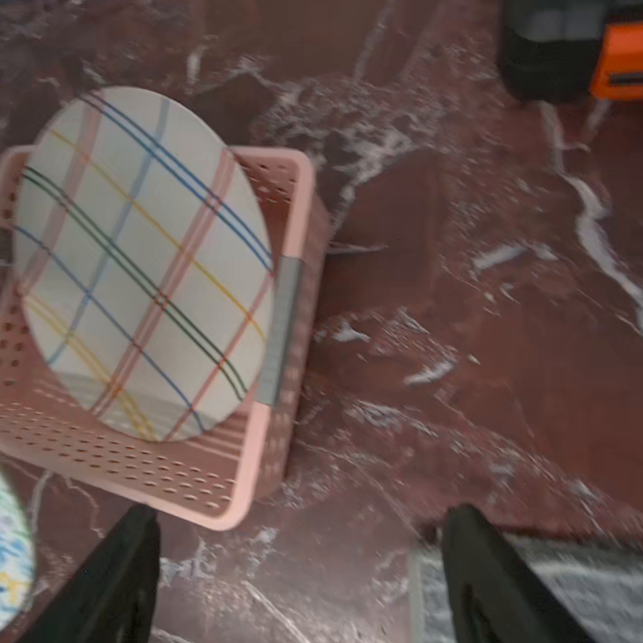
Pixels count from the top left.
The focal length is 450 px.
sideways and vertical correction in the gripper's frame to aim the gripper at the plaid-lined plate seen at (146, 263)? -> Left 120 millimeters and down 64 millimeters.
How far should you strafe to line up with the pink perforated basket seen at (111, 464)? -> Left 126 millimeters.
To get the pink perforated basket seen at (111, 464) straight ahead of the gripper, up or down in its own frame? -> Down.
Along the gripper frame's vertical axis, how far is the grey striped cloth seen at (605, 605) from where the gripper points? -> Down 147 millimeters.
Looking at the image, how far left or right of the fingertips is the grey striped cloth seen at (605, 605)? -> Right 149 millimeters.
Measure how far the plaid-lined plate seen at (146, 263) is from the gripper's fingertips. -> 283 millimeters.
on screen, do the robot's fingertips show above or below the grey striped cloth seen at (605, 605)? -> Above.
